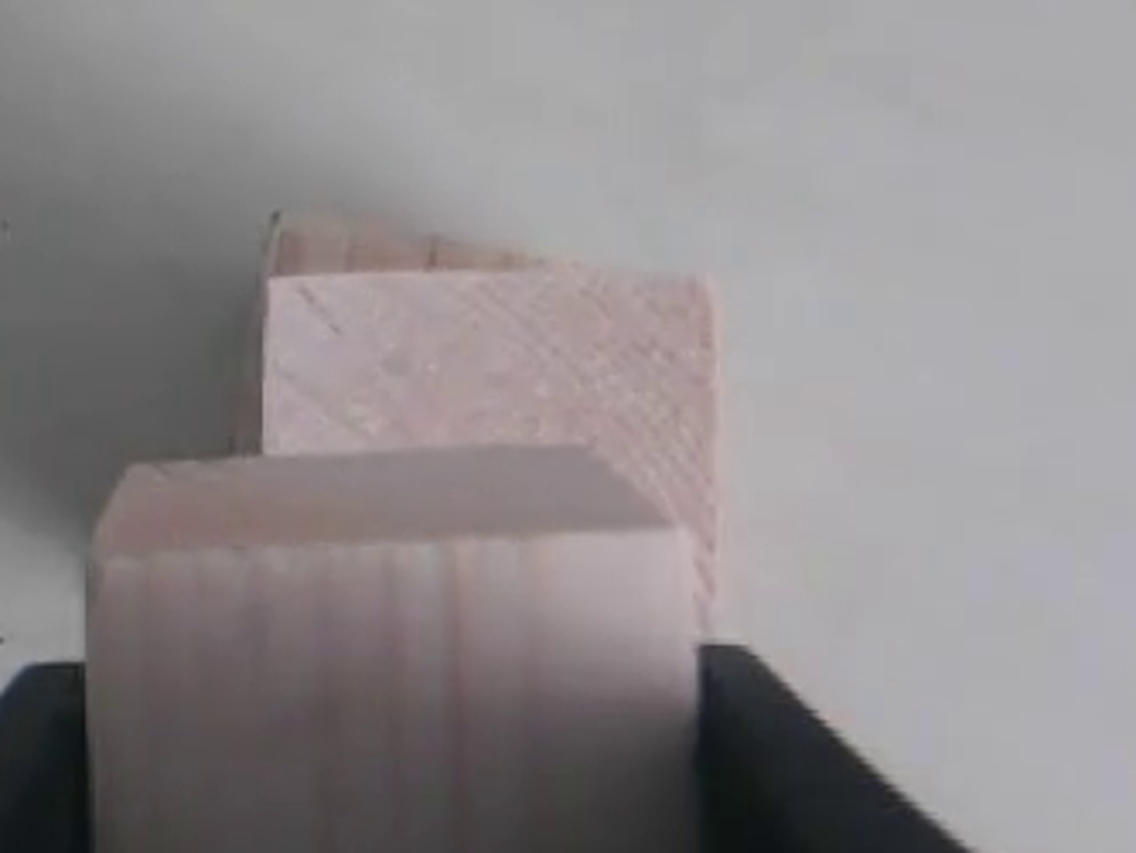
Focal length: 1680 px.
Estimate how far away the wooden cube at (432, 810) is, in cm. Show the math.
Physical span ~ 3.8 cm
Edges: (97, 825), (690, 800)
Span in pixels = sqrt((690 - 97)**2 + (825 - 800)**2) = 594 px
Distance = focal length * physical span / span in pixels = 1680 * 3.8 / 594 = 10.7 cm
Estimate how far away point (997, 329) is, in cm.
36.6
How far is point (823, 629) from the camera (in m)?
0.360
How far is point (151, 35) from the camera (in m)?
0.370
